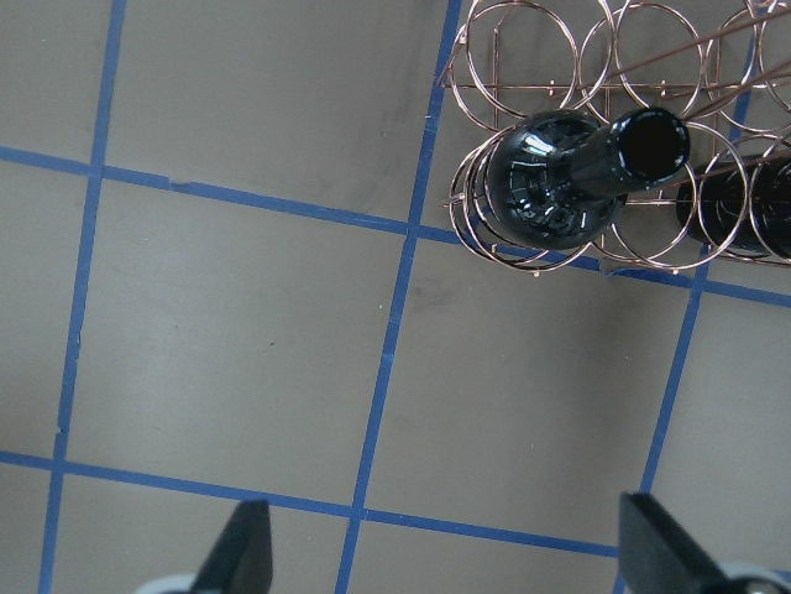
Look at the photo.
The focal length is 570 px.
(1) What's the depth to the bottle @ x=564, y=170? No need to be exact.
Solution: Maybe 26 cm.
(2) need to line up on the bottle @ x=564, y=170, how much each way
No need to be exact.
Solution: It needs 6 cm to the right and 11 cm up.
